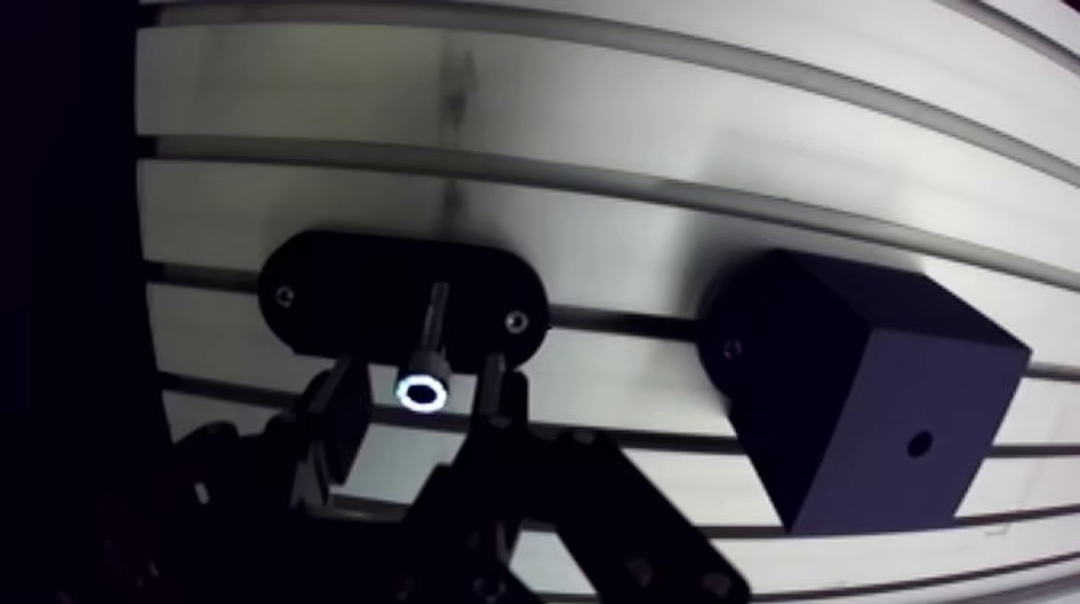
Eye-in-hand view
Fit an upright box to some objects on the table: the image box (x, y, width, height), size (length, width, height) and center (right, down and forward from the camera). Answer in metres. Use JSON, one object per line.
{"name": "black block", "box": [698, 252, 332, 283], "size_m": [0.095, 0.075, 0.071], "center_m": [0.108, 0.028, 0.195]}

